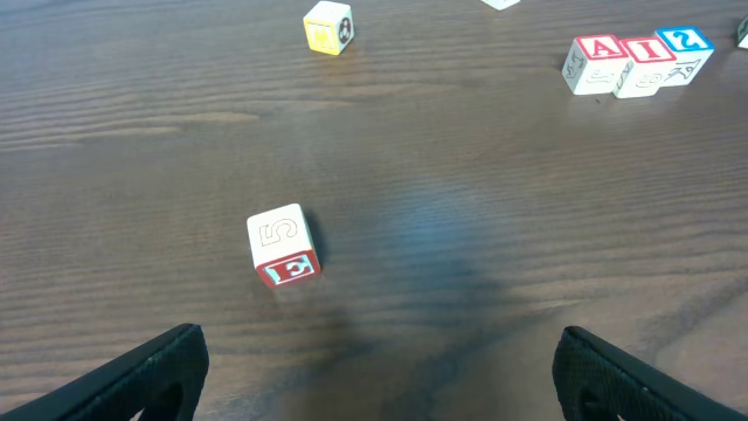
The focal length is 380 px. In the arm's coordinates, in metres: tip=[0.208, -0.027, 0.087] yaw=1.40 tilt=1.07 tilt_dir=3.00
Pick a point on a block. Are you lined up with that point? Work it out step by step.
Block: at (594, 59)
Spot straight below the gripper: (383, 404)
Error right in the image ≈ 0.149 m
Error up in the image ≈ 0.213 m
Image right, in the arm's axes = (cos(yaw), sin(yaw)) = (cos(1.40), sin(1.40)) = (0.170, 0.985)
Image up, in the arm's axes = (-sin(yaw), cos(yaw)) = (-0.985, 0.170)
Move = error right * image right + error up * image up = 0.149 * (0.170, 0.985) + 0.213 * (-0.985, 0.170) = (-0.184, 0.183) m
Goal = tip + move = (0.208, -0.027) + (-0.184, 0.183) = (0.024, 0.156) m
Distance to move = sqrt((-0.184)^2 + 0.183^2) = 0.260 m
Lined up (within 0.02 m)? 0.260 >= 0.02, so no
